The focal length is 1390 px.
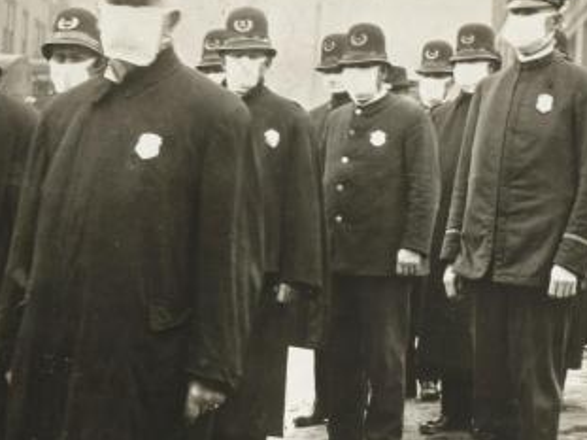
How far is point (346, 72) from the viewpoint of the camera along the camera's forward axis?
8.40m

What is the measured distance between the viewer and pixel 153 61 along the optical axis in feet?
14.4

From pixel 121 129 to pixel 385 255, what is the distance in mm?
3992

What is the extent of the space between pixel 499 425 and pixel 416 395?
431cm

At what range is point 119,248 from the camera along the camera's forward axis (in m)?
4.15

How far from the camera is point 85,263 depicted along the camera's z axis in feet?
13.7

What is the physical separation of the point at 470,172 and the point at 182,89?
119 inches

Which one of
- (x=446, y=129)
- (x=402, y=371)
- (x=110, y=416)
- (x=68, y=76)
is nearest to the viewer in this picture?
(x=110, y=416)

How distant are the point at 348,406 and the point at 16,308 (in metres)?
3.68

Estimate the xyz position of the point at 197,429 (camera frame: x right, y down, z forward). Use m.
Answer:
(-0.30, 0.64, 4.26)

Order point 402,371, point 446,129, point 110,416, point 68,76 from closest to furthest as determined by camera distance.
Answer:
point 110,416
point 68,76
point 402,371
point 446,129

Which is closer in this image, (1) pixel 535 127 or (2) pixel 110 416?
(2) pixel 110 416

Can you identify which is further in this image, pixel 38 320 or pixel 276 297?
pixel 276 297

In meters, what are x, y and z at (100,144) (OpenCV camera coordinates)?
(-0.60, -0.23, 4.30)

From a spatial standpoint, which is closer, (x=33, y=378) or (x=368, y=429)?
(x=33, y=378)

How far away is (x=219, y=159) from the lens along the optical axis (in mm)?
4244

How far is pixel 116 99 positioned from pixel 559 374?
3.89 metres

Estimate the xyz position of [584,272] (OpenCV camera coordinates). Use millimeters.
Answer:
(1338, 244, 6498)

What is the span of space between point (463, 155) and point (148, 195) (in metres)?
3.52

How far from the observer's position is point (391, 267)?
8078 mm

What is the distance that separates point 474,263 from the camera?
6843mm

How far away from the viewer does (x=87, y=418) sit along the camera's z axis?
410 centimetres

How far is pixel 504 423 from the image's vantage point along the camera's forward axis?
22.1 feet
